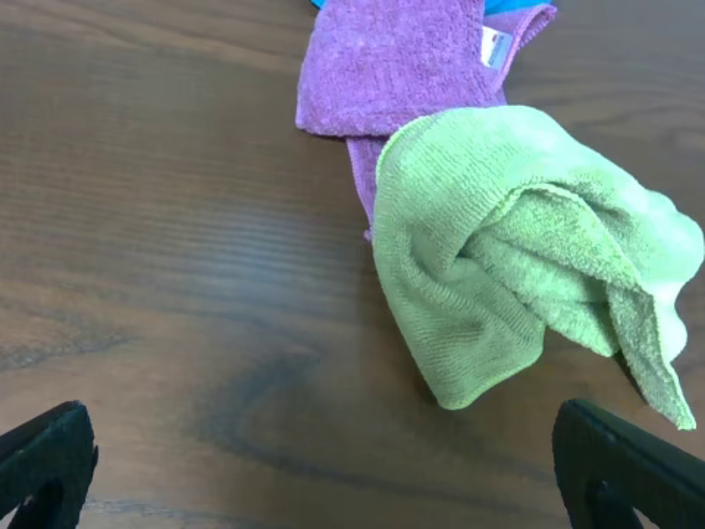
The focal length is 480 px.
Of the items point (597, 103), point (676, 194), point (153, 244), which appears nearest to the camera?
point (153, 244)

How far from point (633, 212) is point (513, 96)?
175mm

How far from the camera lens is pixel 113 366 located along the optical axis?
0.623 ft

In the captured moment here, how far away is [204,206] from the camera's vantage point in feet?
0.776

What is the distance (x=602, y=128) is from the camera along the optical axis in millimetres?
346

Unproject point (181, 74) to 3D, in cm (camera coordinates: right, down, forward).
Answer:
(-10.2, -11.3, 27.5)

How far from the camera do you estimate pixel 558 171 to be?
0.555 feet

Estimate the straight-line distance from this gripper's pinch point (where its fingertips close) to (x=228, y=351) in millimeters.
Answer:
120

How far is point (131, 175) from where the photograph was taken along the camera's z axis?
0.235m

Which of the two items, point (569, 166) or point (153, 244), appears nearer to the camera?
point (569, 166)

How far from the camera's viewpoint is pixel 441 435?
0.212 meters

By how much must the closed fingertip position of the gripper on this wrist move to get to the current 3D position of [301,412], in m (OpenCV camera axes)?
(-0.014, 0.028, 0.107)

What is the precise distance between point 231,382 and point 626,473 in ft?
0.510

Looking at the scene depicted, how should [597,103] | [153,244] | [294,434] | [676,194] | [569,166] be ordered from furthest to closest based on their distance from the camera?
1. [597,103]
2. [676,194]
3. [153,244]
4. [294,434]
5. [569,166]

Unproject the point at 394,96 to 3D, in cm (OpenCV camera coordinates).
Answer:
(2.3, -9.3, 26.6)

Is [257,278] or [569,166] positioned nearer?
[569,166]

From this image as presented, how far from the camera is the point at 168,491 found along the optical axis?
17.4cm

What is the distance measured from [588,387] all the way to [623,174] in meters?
0.110

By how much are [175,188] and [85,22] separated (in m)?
0.136

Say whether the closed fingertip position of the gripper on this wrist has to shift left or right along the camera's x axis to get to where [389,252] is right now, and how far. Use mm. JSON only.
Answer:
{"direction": "right", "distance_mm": 23}

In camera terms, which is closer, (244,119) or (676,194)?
(244,119)

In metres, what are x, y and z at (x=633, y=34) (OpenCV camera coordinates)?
(0.238, -0.196, 0.420)

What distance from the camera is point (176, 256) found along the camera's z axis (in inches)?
8.66

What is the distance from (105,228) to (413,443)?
172 millimetres

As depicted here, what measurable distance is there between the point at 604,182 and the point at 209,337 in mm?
168

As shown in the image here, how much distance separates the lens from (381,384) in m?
0.216

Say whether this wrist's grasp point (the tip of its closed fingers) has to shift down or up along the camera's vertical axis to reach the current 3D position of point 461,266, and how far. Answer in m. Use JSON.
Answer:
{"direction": "up", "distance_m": 0.034}
